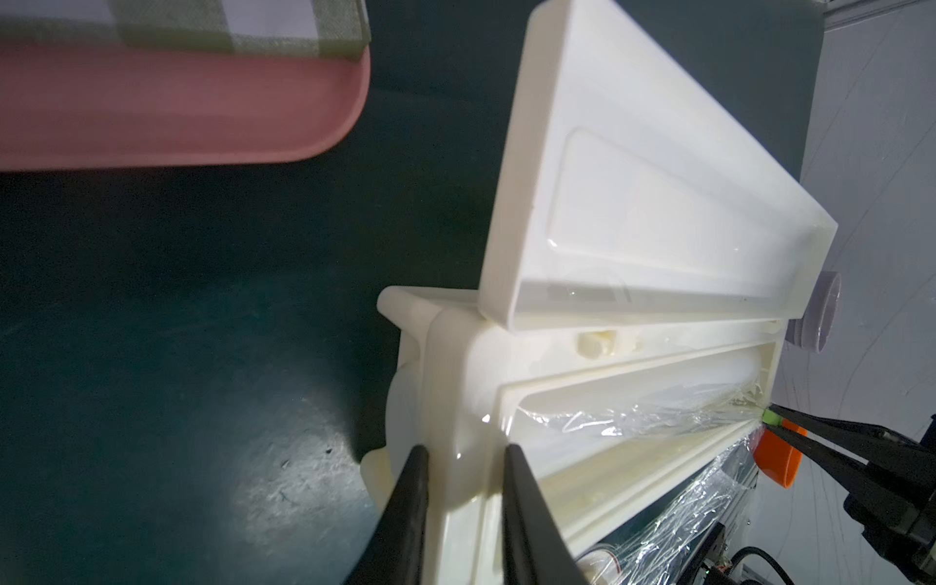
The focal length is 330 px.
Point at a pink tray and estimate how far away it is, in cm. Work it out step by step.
Location: (95, 106)
Edges: (185, 52), (185, 164)
Apparent size = 164 - 52 = 112 px
Physical size ≈ 3.0 cm
Depth = focal length * physical size / apparent size = 330 * 3.0 / 112 = 8.8 cm
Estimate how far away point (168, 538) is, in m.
0.115
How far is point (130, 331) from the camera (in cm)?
10.1
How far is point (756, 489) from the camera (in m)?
0.675
